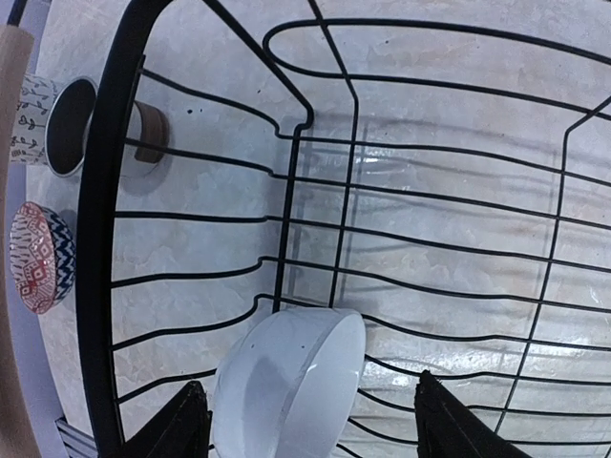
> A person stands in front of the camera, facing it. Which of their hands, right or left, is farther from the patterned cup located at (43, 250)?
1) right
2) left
2
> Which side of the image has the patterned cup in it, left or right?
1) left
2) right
1
